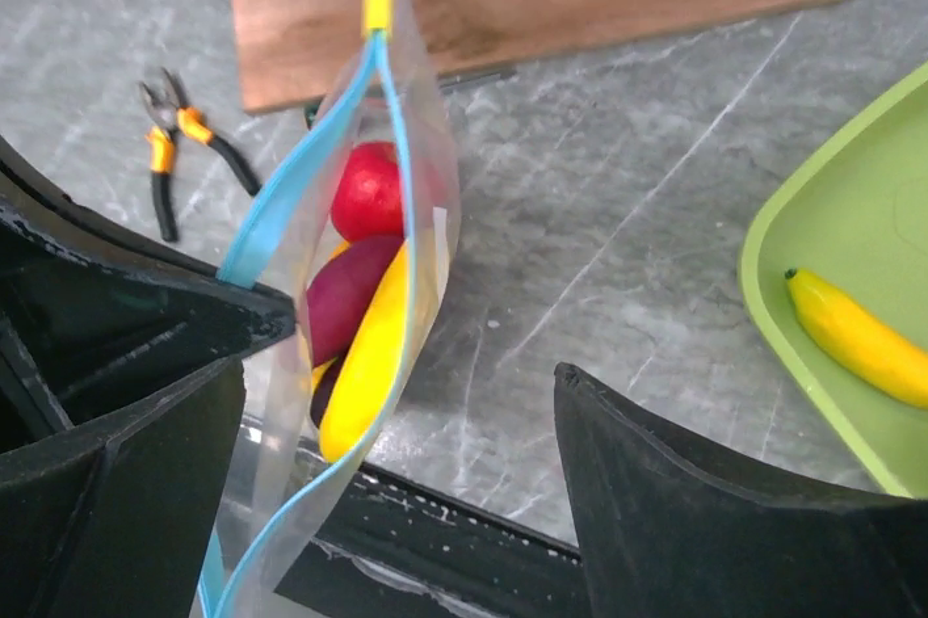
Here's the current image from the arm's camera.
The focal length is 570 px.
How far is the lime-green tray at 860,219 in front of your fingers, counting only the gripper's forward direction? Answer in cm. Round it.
about 20 centimetres
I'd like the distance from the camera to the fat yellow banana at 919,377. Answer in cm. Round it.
about 34 centimetres
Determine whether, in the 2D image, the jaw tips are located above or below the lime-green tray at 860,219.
below
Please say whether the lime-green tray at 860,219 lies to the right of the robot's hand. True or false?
true
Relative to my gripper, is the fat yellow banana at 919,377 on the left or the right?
right
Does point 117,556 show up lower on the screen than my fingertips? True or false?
true
